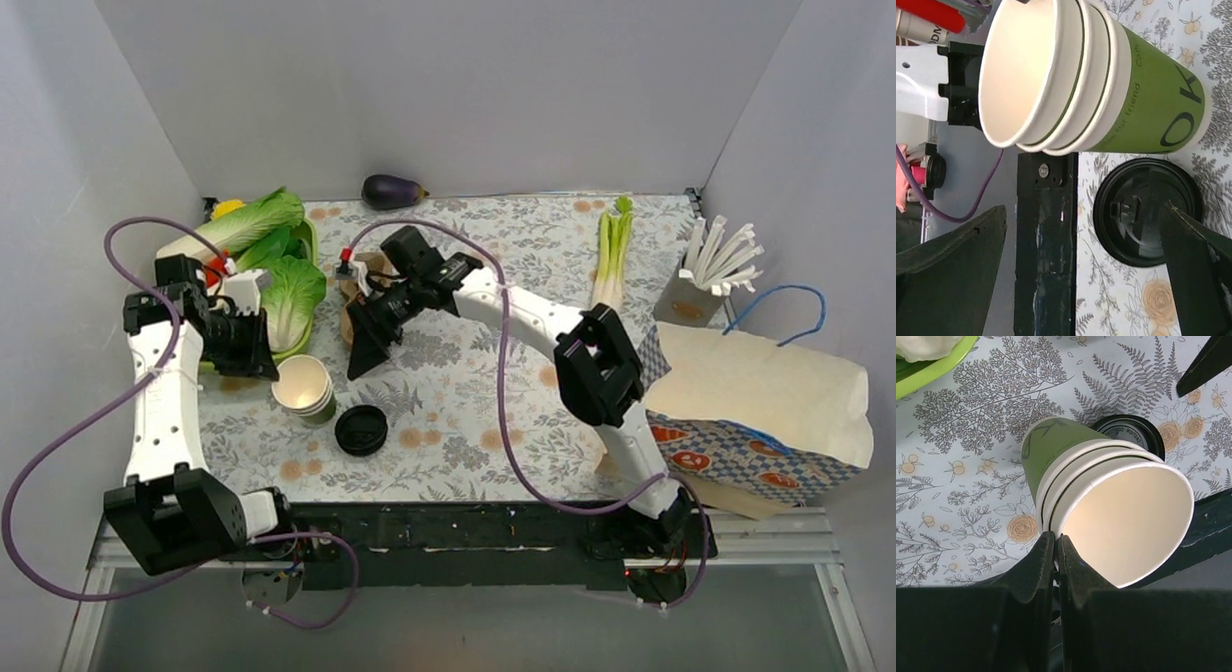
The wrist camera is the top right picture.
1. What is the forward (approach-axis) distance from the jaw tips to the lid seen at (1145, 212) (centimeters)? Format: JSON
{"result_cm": 7.0}
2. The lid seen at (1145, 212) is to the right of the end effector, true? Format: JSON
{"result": true}
